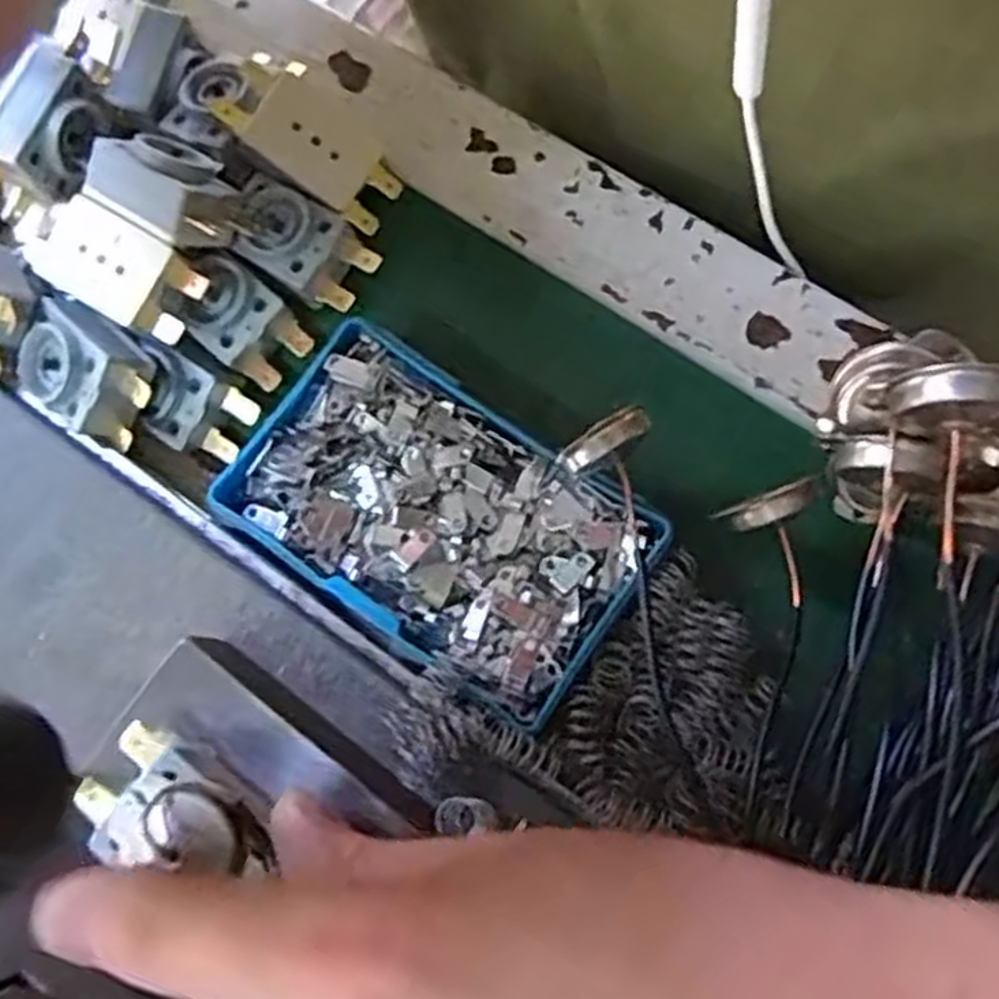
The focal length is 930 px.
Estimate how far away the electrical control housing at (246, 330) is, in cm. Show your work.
Edge pixels: (168, 271), (281, 376)
True size ≈ 4.8 cm
Apparent size = √((281 − 168)² + (376 − 271)²) = 154 px
Distance = focal length × true size ÷ apparent size = 930 × 4.8 ÷ 154 = 29.0 cm
